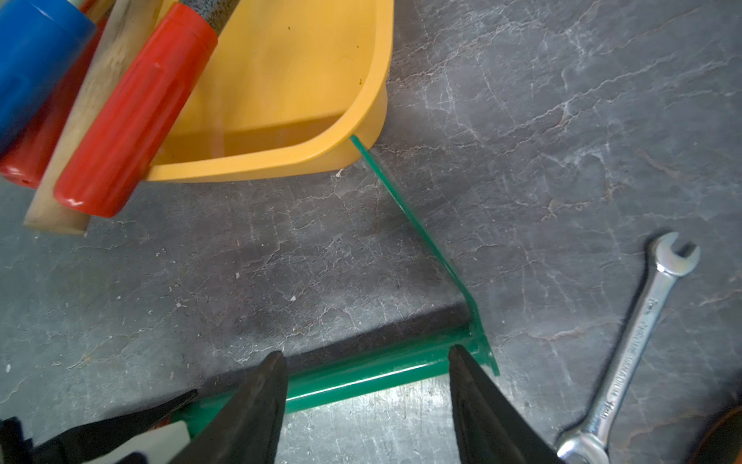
Q: Determine the vertical component, in the gripper camera image, of the wrench's offset from the gripper's pointing line.
A: down: 7.7 cm
Q: For alignment with the wrench, is a left correction of the hand required? Answer yes or no.
A: no
Q: How far ahead of the fingertips is the wrench, measured along the gripper's pointing direction?
A: 1.7 cm
